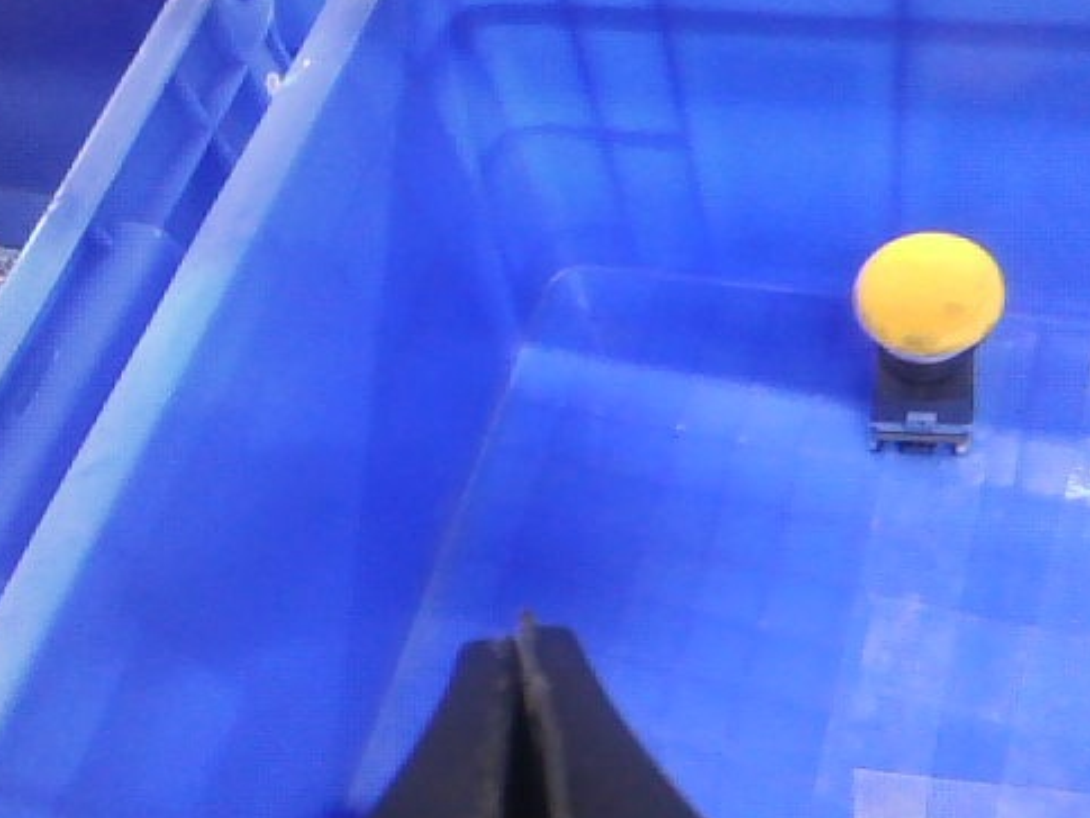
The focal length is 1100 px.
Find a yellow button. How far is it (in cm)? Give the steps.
Location: (933, 286)
Edges: (929, 232), (929, 360)
Span in pixels = 360 − 232 = 128 px
Real span ≈ 3.5 cm
Depth = focal length × real span ÷ span in pixels = 1100 × 3.5 ÷ 128 = 30.1 cm
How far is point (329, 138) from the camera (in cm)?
27.6
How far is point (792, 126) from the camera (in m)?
0.312
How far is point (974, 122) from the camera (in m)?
0.289
